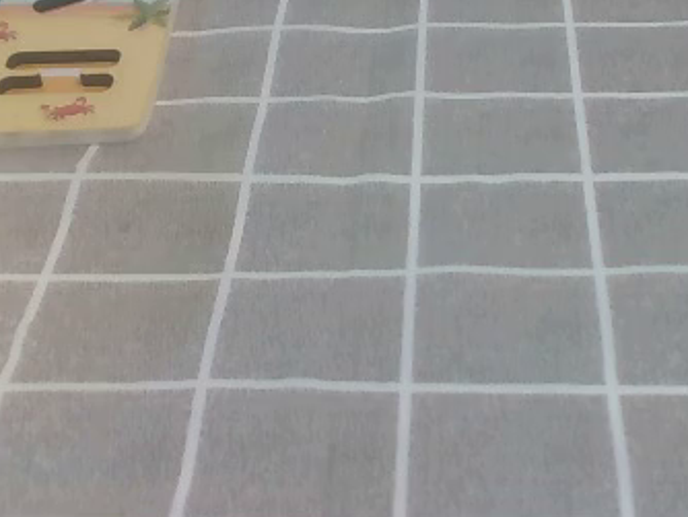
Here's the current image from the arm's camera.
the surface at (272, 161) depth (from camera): 367 mm.
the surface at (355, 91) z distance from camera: 391 mm.
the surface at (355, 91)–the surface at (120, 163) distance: 76 mm.
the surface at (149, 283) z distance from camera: 332 mm.
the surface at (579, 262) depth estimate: 327 mm.
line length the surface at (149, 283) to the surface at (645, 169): 143 mm.
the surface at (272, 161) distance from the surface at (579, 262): 97 mm.
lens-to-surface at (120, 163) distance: 371 mm.
